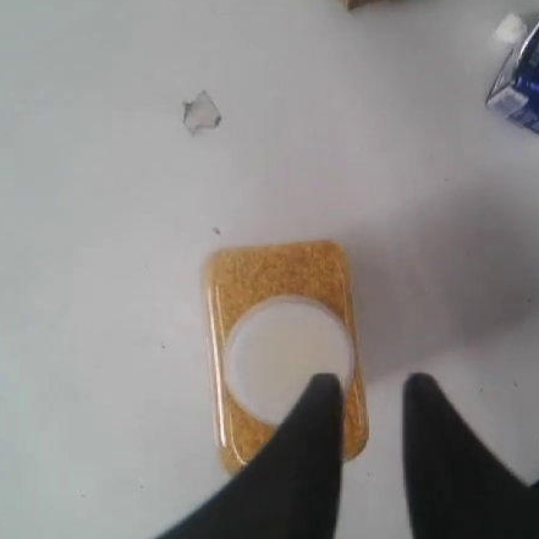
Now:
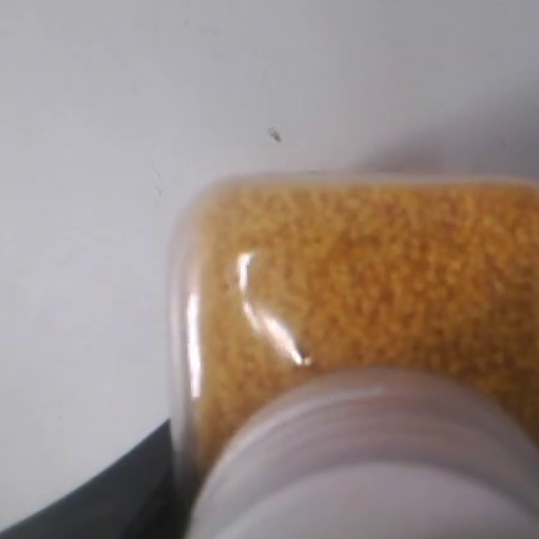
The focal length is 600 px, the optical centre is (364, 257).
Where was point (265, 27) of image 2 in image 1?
[209, 159]
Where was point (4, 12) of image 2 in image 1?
[54, 159]
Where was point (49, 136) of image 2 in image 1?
[77, 228]
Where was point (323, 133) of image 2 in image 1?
[246, 219]
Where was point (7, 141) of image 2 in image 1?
[52, 232]
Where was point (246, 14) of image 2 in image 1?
[197, 152]
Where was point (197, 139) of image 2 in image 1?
[167, 226]
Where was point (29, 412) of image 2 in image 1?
[55, 403]
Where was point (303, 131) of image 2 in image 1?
[233, 218]
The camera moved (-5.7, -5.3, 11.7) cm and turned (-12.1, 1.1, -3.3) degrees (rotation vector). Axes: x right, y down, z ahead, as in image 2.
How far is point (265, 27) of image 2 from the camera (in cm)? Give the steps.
Same point in image 1: (209, 159)
Lens distortion: small
With the camera's turn undone = (209, 159) rotated by (12.1, -1.1, 3.3) degrees = (197, 11)
Parallax in x = 197 − 265 = -68 px
Pixels from centre = 197 − 364 = -167 px
Depth = (focal length × move right − pixels from centre × move ahead) / parallax = (600 × (-5.7) − (-167) × 11.7) / (-68) = (-3420 − (-1953.9)) / (-68) = -1466.1 / (-68) = 21.6 cm
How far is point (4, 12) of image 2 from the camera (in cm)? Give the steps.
Same point in image 1: (54, 159)
Lens distortion: small
With the camera's turn undone = (54, 159) rotated by (12.1, -1.1, 3.3) degrees = (29, 0)
Parallax in x = 29 − 4 = 25 px
Pixels from centre = 29 − 364 = -335 px
Depth = (focal length × move right − pixels from centre × move ahead) / parallax = (600 × (-5.7) − (-335) × 11.7) / 25 = (-3420 − (-3919.5)) / 25 = 499.5 / 25 = 20.0 cm
